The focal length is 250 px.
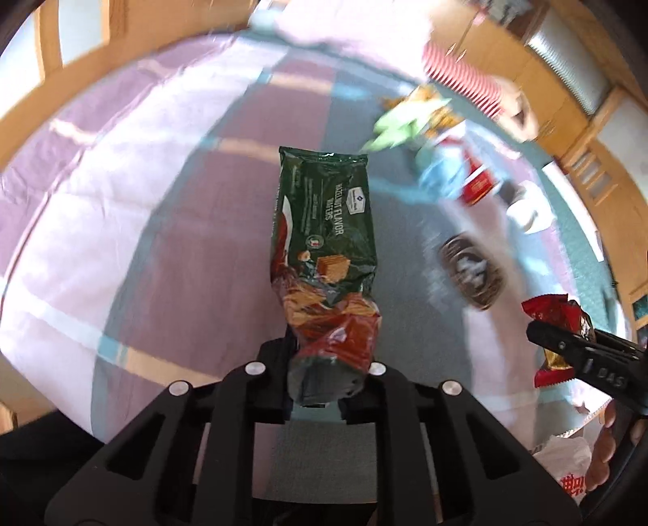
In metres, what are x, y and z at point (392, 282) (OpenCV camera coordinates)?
(0.060, 0.017, 0.182)

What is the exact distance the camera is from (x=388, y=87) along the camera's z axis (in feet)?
1.344

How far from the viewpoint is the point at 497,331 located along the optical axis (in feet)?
0.608

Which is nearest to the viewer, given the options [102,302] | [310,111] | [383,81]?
[102,302]

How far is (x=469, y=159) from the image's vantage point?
0.257 m

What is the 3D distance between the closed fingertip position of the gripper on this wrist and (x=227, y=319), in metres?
0.053

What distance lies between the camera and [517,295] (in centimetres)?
21.4

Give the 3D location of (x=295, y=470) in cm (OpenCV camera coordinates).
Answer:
(-1.1, 12.3, 10.6)

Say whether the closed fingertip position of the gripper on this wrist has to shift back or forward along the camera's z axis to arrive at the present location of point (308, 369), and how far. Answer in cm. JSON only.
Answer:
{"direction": "back", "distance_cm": 6.3}

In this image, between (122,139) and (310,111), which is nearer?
(122,139)

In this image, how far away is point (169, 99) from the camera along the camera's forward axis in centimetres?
23.5

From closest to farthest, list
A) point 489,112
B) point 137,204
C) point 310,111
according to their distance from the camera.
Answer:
point 137,204 < point 310,111 < point 489,112

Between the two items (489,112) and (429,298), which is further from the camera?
(489,112)

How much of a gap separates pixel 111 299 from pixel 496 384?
0.314 metres

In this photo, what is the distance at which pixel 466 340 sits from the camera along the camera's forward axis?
17.3 cm

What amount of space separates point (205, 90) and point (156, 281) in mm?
275

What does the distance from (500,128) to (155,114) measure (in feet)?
3.294

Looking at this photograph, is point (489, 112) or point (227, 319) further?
point (489, 112)

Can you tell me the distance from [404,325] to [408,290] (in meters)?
0.029

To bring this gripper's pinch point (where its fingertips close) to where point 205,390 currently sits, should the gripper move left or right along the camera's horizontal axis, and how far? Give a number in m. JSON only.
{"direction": "left", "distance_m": 0.036}

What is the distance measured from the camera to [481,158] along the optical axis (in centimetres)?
35.5

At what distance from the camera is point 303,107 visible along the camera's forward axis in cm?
27.7

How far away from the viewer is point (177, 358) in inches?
4.79

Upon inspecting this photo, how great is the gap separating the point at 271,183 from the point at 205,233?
70 mm

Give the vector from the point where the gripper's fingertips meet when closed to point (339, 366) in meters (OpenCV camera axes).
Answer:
(0.008, -0.004, -0.064)

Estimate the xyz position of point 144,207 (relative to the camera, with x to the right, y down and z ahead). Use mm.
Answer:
(-133, -41, 160)
